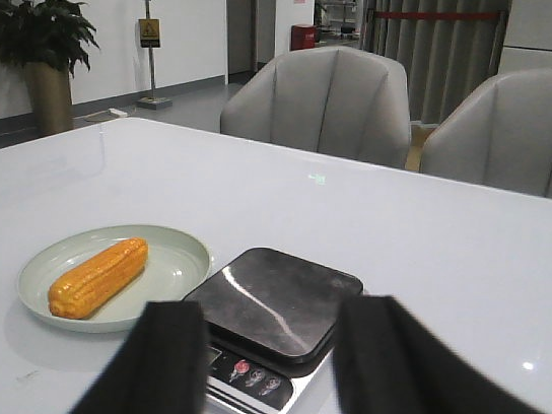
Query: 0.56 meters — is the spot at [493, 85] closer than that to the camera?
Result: No.
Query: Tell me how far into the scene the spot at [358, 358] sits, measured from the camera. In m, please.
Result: 0.089 meters.
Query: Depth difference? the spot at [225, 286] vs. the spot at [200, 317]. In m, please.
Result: 0.369 meters.
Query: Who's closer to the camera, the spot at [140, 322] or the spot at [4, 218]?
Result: The spot at [140, 322].
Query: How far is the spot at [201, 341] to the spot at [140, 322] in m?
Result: 0.014 meters.
